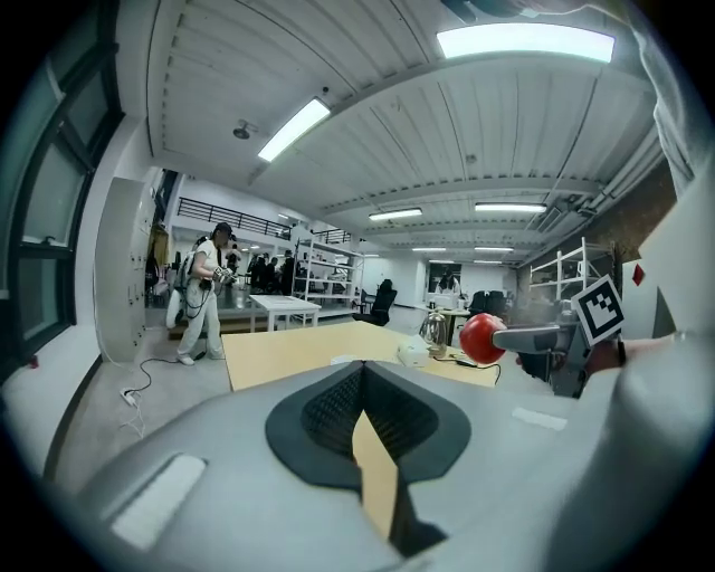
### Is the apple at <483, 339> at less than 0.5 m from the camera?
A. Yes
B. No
A

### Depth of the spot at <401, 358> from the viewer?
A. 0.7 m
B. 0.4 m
A

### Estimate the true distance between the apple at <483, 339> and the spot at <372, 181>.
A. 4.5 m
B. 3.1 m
B

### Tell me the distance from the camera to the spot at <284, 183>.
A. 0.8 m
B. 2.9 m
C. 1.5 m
B

